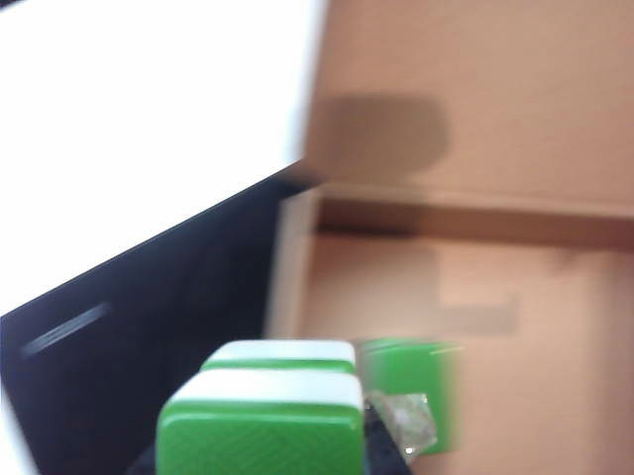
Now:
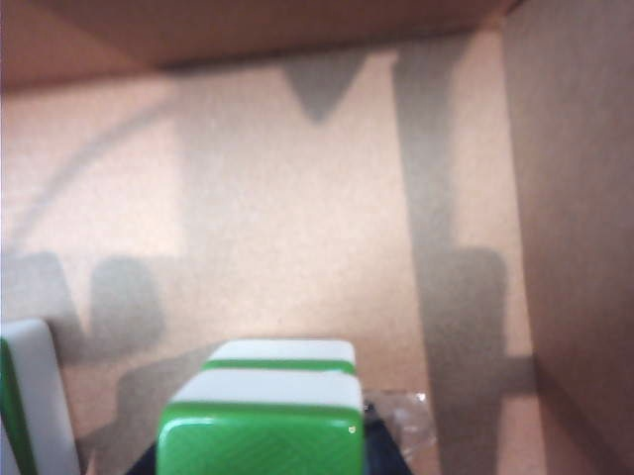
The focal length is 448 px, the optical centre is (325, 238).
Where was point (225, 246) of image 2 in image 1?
[519, 324]
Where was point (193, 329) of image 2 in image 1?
[499, 360]
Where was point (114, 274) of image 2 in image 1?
[467, 326]
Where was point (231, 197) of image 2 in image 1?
[525, 301]
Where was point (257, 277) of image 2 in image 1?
[532, 342]
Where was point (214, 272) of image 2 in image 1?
[512, 335]
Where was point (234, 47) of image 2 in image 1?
[539, 237]
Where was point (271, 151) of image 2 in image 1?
[546, 284]
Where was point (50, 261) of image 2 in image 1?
[440, 313]
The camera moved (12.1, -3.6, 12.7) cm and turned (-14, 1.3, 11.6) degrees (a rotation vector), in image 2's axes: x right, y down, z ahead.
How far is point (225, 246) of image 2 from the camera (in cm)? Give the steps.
Match in image 1: (519, 324)
Lens distortion: small
With the camera's turn undone = (519, 324) rotated by (14, -1.3, -11.6) degrees = (508, 175)
Parallax in x = 508 - 225 = 283 px
Pixels from centre = 508 - 325 = 183 px
Depth = (focal length × move right - pixels from centre × move ahead) / parallax = (448 × 12.1 - 183 × 12.7) / 283 = (5420.8 - 2324.1) / 283 = 3096.7 / 283 = 10.9 cm
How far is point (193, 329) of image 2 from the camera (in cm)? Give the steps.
Match in image 1: (499, 360)
Lens distortion: small
With the camera's turn undone = (499, 360) rotated by (14, -1.3, -11.6) degrees = (492, 213)
Parallax in x = 492 - 193 = 299 px
Pixels from centre = 492 - 325 = 167 px
Depth = (focal length × move right - pixels from centre × move ahead) / parallax = (448 × 12.1 - 167 × 12.7) / 299 = (5420.8 - 2120.9) / 299 = 3299.9 / 299 = 11.0 cm
